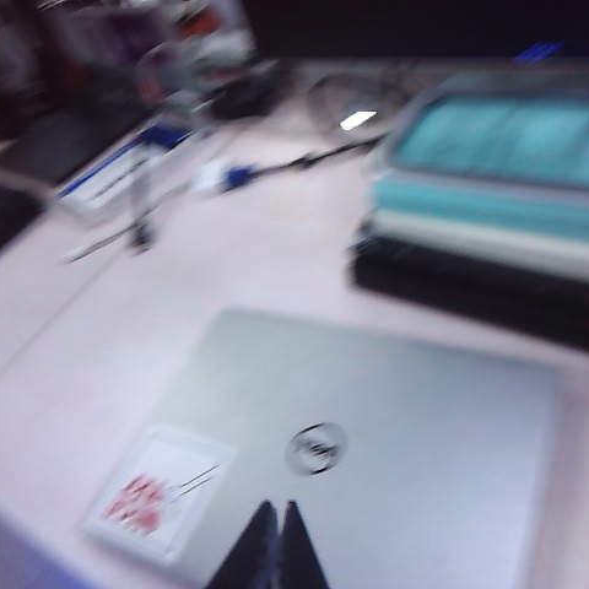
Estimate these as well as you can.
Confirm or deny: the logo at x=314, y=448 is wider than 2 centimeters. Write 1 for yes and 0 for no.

1

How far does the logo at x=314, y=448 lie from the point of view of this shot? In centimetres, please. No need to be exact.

43 centimeters

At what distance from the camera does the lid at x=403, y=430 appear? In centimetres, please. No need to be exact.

42 centimeters

